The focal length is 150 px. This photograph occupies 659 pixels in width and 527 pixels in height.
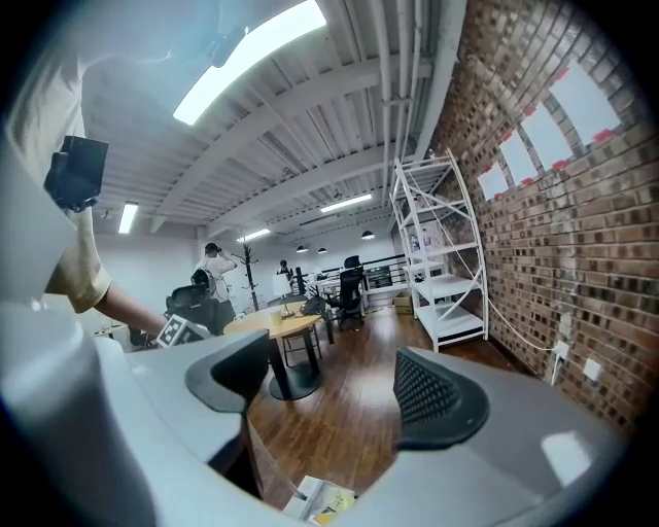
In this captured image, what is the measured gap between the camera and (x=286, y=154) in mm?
2270

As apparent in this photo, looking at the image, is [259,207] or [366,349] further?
[259,207]

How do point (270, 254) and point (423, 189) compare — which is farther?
point (270, 254)

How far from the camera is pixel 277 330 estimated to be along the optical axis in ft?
3.207

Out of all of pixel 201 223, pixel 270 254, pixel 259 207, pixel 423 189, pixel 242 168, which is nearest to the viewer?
pixel 423 189

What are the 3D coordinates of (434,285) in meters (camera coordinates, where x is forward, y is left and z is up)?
(1.638, -1.231, -0.333)

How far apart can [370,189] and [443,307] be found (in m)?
3.573

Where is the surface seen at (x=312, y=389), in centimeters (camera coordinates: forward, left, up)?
(114.1, 15.8, -117.7)

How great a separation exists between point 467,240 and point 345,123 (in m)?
2.168

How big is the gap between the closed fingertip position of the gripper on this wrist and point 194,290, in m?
1.475

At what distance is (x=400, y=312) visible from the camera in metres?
2.488

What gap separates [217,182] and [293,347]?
312.5 centimetres

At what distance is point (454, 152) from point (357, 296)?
230.6 centimetres

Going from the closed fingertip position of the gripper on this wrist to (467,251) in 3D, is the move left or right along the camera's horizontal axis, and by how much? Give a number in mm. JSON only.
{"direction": "right", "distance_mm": 1533}

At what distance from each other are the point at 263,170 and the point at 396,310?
3.465 m

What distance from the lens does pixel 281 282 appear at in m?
1.303

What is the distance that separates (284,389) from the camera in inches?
45.30

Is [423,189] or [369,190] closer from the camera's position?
[423,189]

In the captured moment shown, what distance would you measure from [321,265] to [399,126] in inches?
160.30

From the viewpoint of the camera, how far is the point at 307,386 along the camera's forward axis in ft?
3.910

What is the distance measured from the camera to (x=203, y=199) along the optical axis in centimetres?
268.4

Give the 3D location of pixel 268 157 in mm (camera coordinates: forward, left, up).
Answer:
(2198, 1012, 1630)

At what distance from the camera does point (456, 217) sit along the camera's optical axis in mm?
1496

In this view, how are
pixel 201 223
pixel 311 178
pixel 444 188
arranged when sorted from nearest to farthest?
pixel 444 188
pixel 311 178
pixel 201 223

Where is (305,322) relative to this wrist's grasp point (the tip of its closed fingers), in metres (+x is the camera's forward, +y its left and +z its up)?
(0.954, 0.172, -0.413)

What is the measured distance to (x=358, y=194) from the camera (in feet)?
14.215

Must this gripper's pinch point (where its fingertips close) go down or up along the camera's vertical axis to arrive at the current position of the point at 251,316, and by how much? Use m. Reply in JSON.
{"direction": "down", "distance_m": 0.564}
